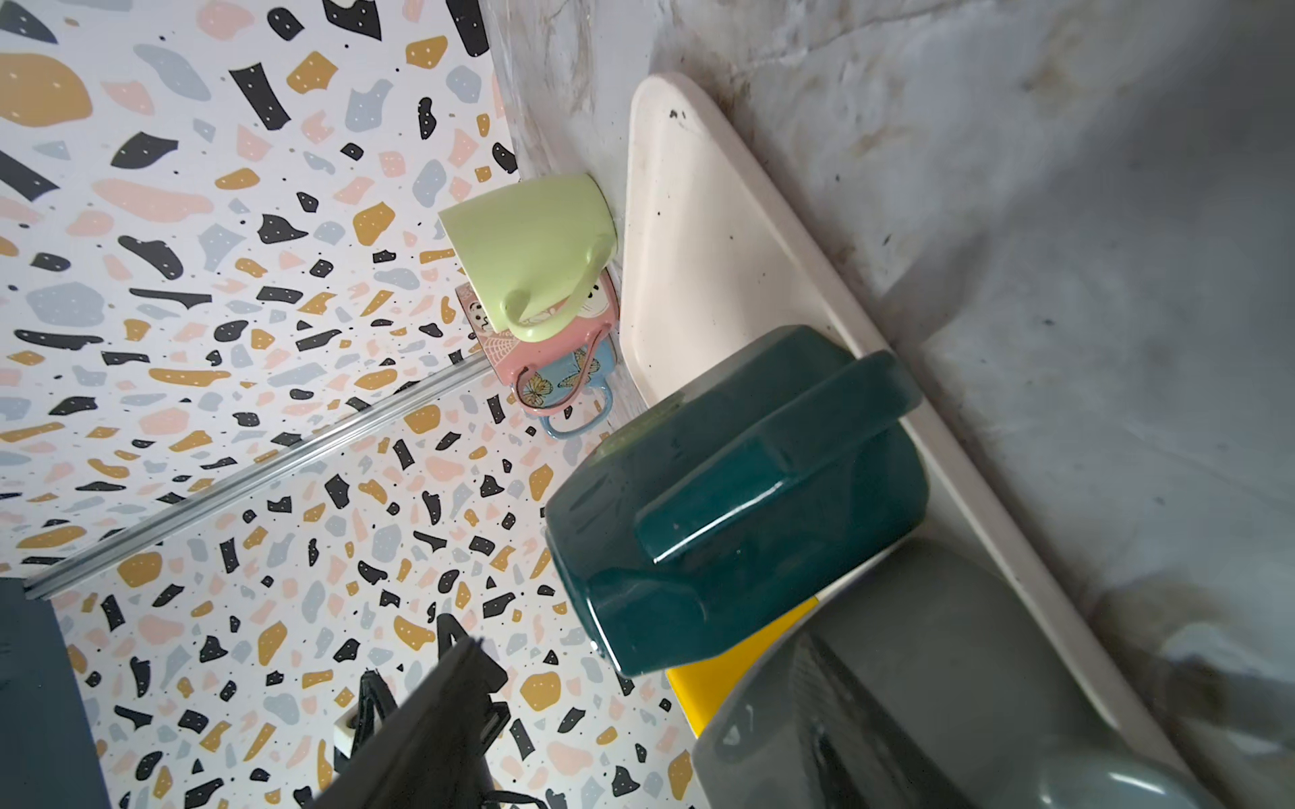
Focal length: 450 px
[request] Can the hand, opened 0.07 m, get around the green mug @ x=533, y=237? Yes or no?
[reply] No.
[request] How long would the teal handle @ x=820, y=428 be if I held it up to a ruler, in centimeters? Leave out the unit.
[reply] 7.8
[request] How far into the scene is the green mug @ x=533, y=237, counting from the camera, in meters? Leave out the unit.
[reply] 0.291
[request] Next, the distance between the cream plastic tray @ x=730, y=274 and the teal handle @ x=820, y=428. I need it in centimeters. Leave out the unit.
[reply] 10.9
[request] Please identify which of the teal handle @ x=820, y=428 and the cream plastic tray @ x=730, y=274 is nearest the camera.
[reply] teal handle
